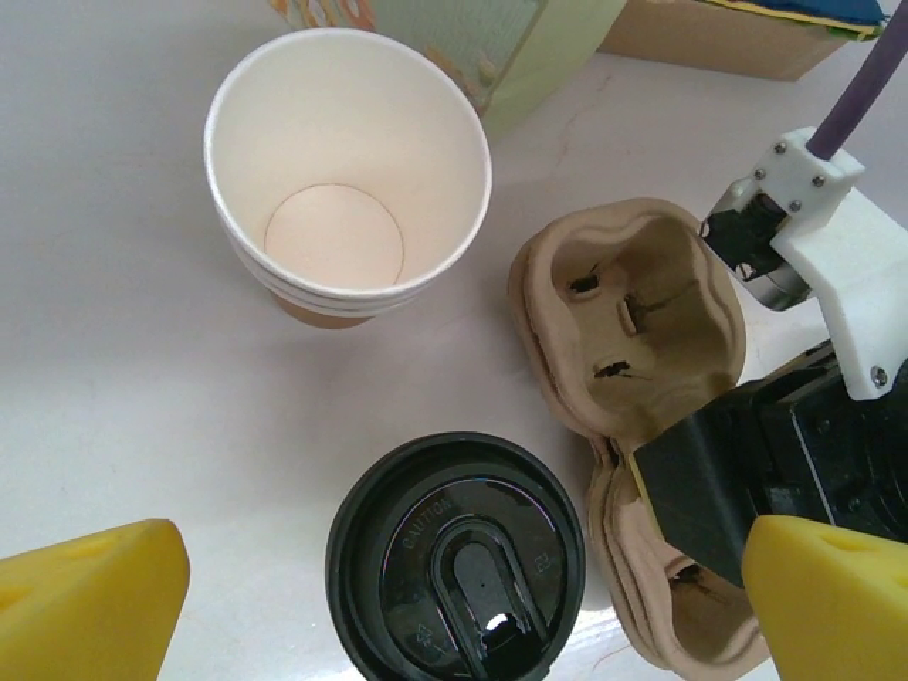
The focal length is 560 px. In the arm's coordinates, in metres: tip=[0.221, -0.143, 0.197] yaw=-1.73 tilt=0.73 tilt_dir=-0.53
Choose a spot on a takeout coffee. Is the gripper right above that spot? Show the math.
Takeout coffee: pixel (457, 554)
Where the gripper would land: (381, 510)
Error right in the picture ≈ 0.023 m
Error up in the picture ≈ -0.012 m
Picture right, in the arm's axes = (cos(yaw), sin(yaw)) = (cos(-1.73), sin(-1.73)) = (-0.159, -0.987)
Picture up, in the arm's axes = (-sin(yaw), cos(yaw)) = (0.987, -0.159)
Move = error right * picture right + error up * picture up = 0.023 * (-0.159, -0.987) + (-0.012) * (0.987, -0.159) = (-0.016, -0.021) m
Target = tip + move = (0.221, -0.143) + (-0.016, -0.021) = (0.205, -0.164) m
Distance to move = sqrt((-0.016)^2 + (-0.021)^2) = 0.026 m
Lined up (within 0.02 m)? 0.026 >= 0.02, so no
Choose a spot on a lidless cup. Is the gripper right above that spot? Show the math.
Lidless cup: pixel (348, 156)
Where the gripper would land: (381, 510)
Error right in the picture ≈ -0.010 m
Error up in the picture ≈ 0.142 m
Picture right, in the arm's axes = (cos(yaw), sin(yaw)) = (cos(-1.73), sin(-1.73)) = (-0.159, -0.987)
Picture up, in the arm's axes = (-sin(yaw), cos(yaw)) = (0.987, -0.159)
Move = error right * picture right + error up * picture up = -0.010 * (-0.159, -0.987) + 0.142 * (0.987, -0.159) = (0.142, -0.013) m
Target = tip + move = (0.221, -0.143) + (0.142, -0.013) = (0.363, -0.156) m
Distance to move = sqrt(0.142^2 + (-0.013)^2) = 0.143 m
Lined up (within 0.02 m)? 0.143 >= 0.02, so no
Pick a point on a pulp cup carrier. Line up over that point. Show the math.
Pulp cup carrier: pixel (632, 298)
Where the gripper would land: (381, 510)
Error right in the picture ≈ 0.144 m
Error up in the picture ≈ 0.099 m
Picture right, in the arm's axes = (cos(yaw), sin(yaw)) = (cos(-1.73), sin(-1.73)) = (-0.159, -0.987)
Picture up, in the arm's axes = (-sin(yaw), cos(yaw)) = (0.987, -0.159)
Move = error right * picture right + error up * picture up = 0.144 * (-0.159, -0.987) + 0.099 * (0.987, -0.159) = (0.075, -0.158) m
Target = tip + move = (0.221, -0.143) + (0.075, -0.158) = (0.296, -0.301) m
Distance to move = sqrt(0.075^2 + (-0.158)^2) = 0.175 m
Lined up before moving (within 0.02 m)? 0.175 >= 0.02, so no
